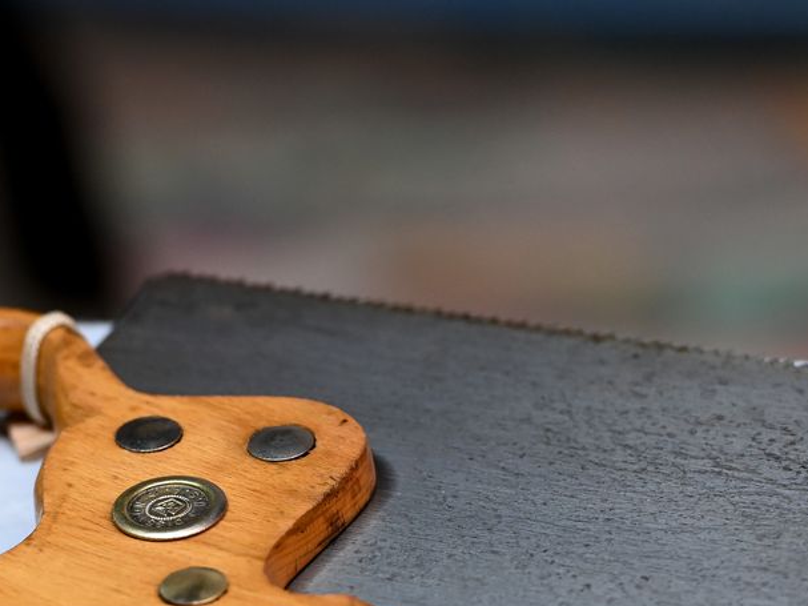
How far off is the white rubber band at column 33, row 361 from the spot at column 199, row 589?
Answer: About 10.2 cm
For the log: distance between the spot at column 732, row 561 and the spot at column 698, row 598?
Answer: About 1.5 cm
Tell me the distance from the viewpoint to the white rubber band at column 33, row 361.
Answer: About 65.6 cm
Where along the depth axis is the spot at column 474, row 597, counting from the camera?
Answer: About 57.9 cm
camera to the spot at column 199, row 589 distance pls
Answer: About 57.7 cm
